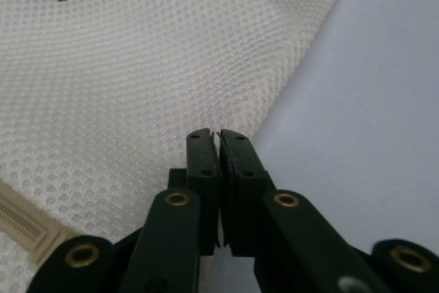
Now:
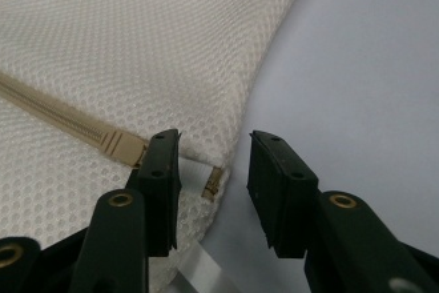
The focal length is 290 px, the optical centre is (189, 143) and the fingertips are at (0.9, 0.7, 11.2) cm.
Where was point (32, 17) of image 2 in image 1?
out of view
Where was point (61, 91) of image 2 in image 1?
out of view
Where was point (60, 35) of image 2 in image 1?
[8, 76]
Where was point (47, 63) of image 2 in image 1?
out of view
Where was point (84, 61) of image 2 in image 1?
[25, 117]
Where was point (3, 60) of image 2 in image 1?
out of view
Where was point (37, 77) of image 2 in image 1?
out of view
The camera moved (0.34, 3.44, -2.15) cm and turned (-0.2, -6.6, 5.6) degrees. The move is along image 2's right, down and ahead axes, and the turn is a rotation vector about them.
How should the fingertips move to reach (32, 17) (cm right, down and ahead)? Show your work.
Same point in image 1: out of view, so can't triangulate
Depth ≈ 16.7 cm
Right of the camera = (x - centre x) · depth / focal length = (32 - 189) · 16.7 / 290 = -9.0 cm
Down from the camera = (y - centre y) · depth / focal length = (17 - 143) · 16.7 / 290 = -7.3 cm
Offset = (right, down, depth) - fingertips = (-9.0, -7.3, 16.7) - (0.9, 0.7, 11.2) = (-9.9, -8.0, 5.5) cm
Between the fingers? no
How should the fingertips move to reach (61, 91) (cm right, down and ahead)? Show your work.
Same point in image 1: out of view, so can't triangulate
Depth ≈ 12.4 cm
Right of the camera = (x - centre x) · depth / focal length = (61 - 189) · 12.4 / 290 = -5.5 cm
Down from the camera = (y - centre y) · depth / focal length = (91 - 143) · 12.4 / 290 = -2.2 cm
Offset = (right, down, depth) - fingertips = (-5.5, -2.2, 12.4) - (0.9, 0.7, 11.2) = (-6.4, -2.9, 1.2) cm
Between the fingers? no
